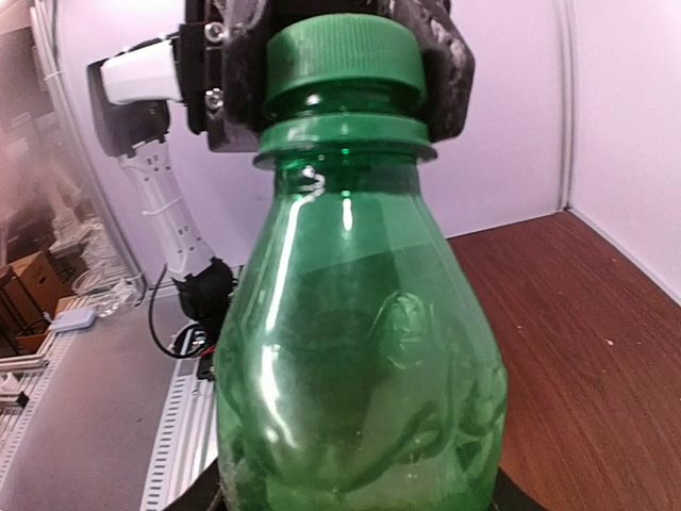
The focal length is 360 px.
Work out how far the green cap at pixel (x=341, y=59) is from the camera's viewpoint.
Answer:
Depth: 54 millimetres.
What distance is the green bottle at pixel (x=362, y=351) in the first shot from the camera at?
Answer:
About 51 millimetres.
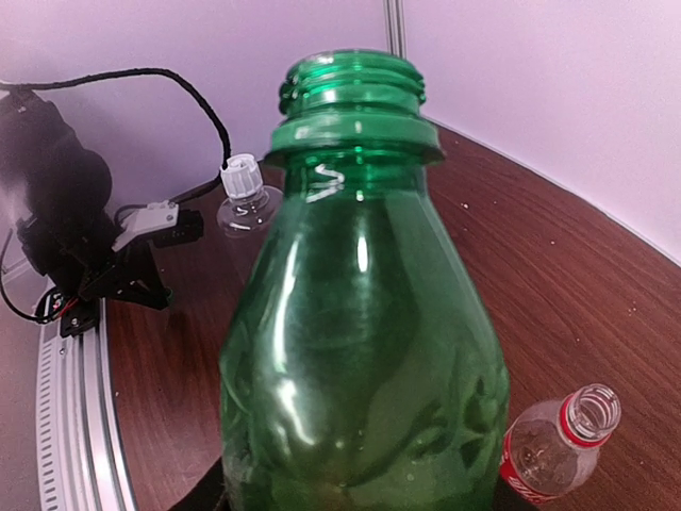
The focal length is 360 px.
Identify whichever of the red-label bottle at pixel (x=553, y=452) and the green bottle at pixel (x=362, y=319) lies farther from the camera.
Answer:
The red-label bottle lies farther out.
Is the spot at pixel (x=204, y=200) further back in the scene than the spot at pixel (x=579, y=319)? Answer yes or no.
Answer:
yes
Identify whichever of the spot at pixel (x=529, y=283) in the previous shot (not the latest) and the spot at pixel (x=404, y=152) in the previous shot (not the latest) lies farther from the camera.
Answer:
Farther: the spot at pixel (x=529, y=283) in the previous shot (not the latest)
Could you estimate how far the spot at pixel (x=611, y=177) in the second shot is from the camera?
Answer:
It's 445 millimetres away.
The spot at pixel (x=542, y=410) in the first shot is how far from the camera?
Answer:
About 359 millimetres from the camera.
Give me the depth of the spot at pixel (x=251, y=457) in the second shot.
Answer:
Approximately 56 millimetres.
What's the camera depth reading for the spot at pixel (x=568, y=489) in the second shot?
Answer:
145 millimetres.
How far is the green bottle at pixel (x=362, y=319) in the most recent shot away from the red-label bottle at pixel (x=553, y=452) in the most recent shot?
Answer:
About 164 millimetres apart.
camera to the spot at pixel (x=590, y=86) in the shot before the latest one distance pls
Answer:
560 millimetres.
